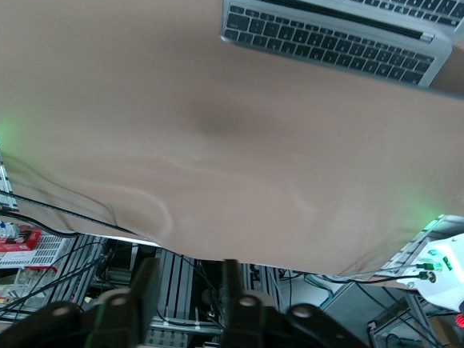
Any idea how wide the black keyboard at (269, 32) is? Roughly is fine. Spell it out.
Four centimetres.
Estimate the actual length of the black keyboard at (269, 32). Roughly is fine. Spell it out.
Twenty-seven centimetres.
